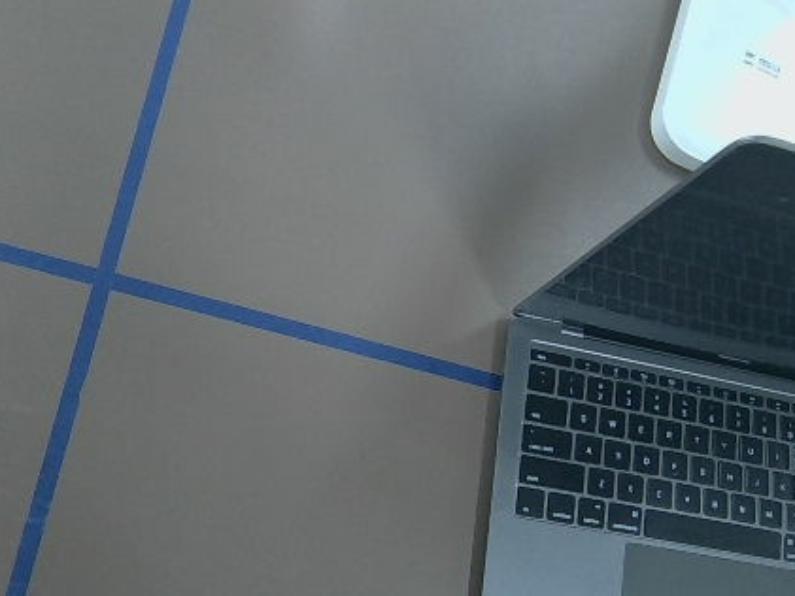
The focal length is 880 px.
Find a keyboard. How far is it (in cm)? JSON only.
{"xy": [644, 451], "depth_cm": 53.4}
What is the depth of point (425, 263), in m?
0.53
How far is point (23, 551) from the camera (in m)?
0.46
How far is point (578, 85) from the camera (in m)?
0.58
